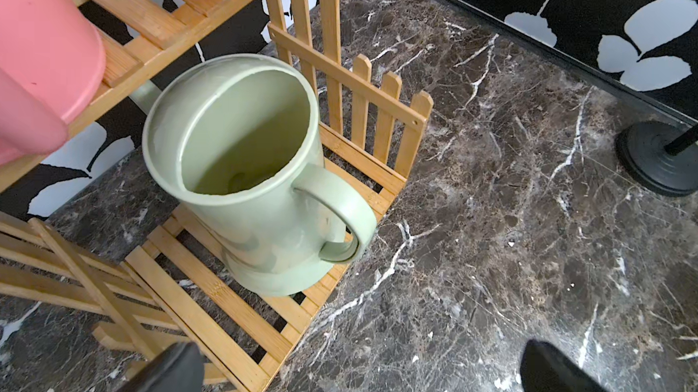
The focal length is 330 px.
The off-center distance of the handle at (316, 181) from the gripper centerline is 0.027 meters left.
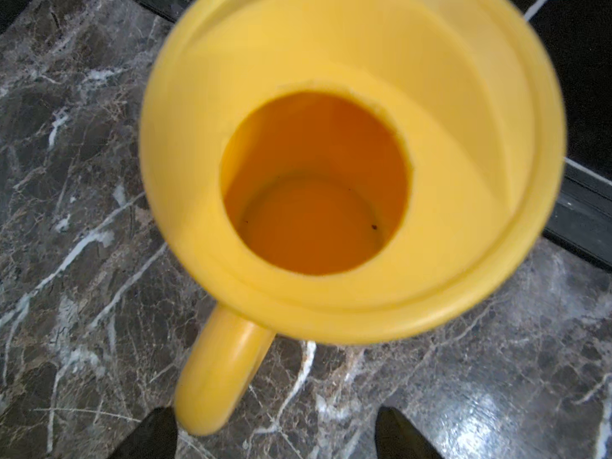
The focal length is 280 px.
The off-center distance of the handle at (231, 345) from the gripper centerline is 0.010 meters left.
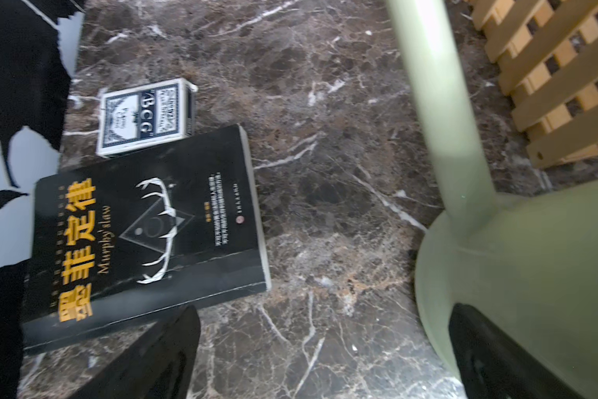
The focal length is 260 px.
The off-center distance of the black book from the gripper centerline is 0.156 meters left.
